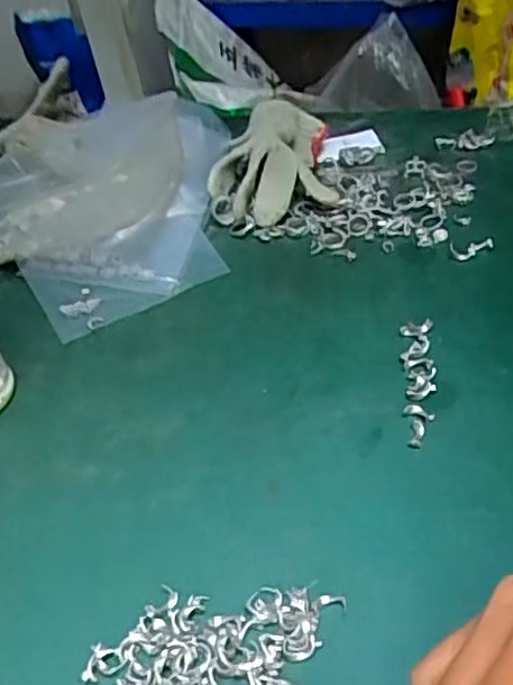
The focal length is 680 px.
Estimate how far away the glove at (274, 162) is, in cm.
66.8
